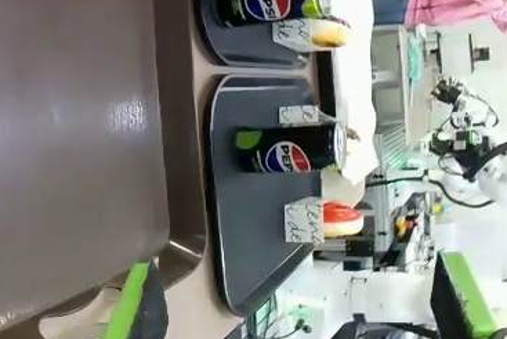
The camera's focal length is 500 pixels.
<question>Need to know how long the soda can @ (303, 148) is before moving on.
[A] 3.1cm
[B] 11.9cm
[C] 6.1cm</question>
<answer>B</answer>
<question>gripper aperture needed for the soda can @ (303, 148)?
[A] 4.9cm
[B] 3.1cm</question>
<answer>A</answer>
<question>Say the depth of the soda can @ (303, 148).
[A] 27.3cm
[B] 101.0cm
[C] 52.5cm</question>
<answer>C</answer>
